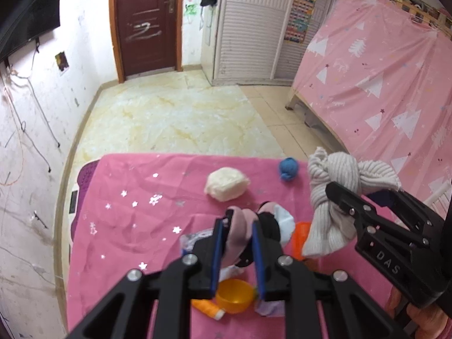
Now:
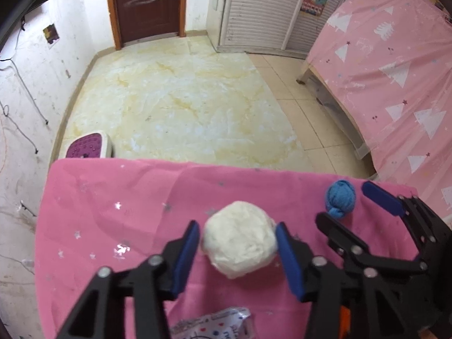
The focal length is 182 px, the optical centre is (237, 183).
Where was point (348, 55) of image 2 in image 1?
[327, 77]
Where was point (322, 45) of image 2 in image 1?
[305, 71]
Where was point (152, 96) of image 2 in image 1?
[155, 128]
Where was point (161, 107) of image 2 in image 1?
[164, 137]
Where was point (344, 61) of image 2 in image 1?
[325, 83]
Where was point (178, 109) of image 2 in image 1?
[180, 139]
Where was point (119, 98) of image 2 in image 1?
[125, 128]
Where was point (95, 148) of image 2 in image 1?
hidden
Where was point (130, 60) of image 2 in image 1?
[133, 93]
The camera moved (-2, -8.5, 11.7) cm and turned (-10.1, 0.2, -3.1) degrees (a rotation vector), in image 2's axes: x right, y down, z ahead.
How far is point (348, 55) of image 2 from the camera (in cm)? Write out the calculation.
Match in image 1: (327, 77)
Lens distortion: too large to triangulate
Depth ≈ 89.3 cm
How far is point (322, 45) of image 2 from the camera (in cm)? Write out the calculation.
Match in image 1: (305, 71)
Lens distortion: too large to triangulate
Depth ≈ 105.8 cm
